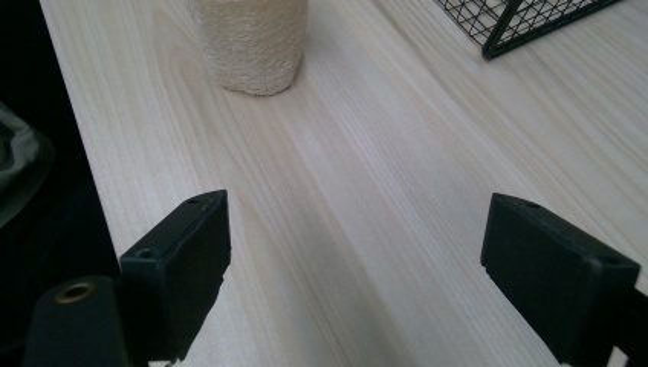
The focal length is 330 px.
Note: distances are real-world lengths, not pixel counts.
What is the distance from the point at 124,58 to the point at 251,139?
105 mm

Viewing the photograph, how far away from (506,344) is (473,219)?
0.06 meters

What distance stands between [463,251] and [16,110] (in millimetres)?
425

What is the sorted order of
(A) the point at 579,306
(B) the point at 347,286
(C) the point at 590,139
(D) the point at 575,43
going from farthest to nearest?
(D) the point at 575,43 > (C) the point at 590,139 > (B) the point at 347,286 > (A) the point at 579,306

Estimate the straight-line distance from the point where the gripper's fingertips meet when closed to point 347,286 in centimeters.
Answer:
6.4

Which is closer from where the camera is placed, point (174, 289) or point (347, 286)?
point (174, 289)

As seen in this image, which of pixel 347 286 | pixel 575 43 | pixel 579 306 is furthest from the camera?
pixel 575 43

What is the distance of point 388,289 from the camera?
0.521 feet

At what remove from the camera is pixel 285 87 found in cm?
19.9

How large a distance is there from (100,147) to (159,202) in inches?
2.05

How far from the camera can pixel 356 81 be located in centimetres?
20.3

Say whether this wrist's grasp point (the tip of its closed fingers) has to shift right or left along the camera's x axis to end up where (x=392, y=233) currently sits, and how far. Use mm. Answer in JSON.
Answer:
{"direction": "right", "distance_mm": 26}

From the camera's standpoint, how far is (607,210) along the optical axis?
0.17 m

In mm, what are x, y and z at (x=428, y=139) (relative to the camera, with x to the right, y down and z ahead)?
(60, -24, 188)

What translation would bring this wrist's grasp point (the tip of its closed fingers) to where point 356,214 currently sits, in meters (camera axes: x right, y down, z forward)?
(0.008, 0.010, 0.060)

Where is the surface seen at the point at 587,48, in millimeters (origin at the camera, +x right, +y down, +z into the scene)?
(170, -87, 212)

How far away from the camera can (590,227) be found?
17.1 centimetres

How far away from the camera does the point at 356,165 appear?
0.18 metres

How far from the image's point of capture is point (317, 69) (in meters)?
0.21

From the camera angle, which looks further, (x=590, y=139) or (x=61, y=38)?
(x=61, y=38)

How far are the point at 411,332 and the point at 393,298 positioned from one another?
17 mm

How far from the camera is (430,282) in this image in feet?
0.53

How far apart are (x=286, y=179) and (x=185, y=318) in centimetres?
11.4

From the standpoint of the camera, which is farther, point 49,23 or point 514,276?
point 49,23

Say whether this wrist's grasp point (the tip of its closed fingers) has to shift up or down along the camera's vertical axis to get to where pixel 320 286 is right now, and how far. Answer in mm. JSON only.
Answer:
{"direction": "down", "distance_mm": 43}

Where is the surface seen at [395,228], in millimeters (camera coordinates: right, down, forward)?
(36, 23, 169)

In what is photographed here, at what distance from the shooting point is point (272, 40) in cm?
17.0
